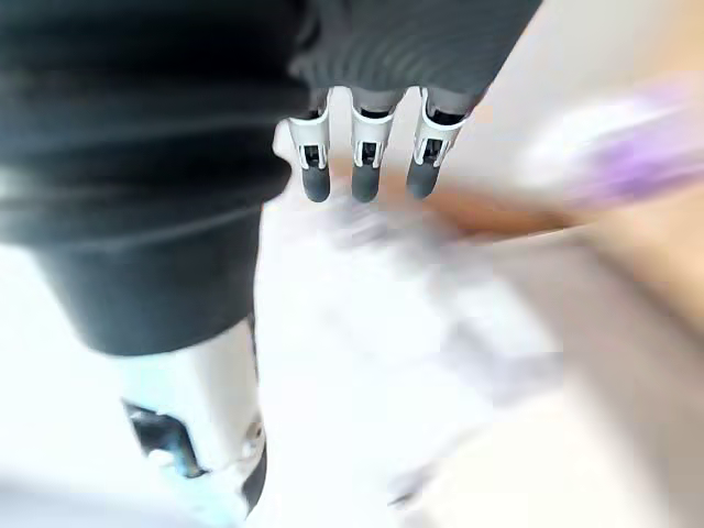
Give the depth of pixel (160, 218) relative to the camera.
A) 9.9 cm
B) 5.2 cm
B) 5.2 cm
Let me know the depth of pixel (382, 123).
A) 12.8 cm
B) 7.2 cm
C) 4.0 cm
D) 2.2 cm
A) 12.8 cm
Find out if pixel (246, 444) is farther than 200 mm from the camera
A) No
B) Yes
A) No
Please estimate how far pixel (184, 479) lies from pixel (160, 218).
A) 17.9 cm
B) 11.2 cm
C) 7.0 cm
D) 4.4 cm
C) 7.0 cm
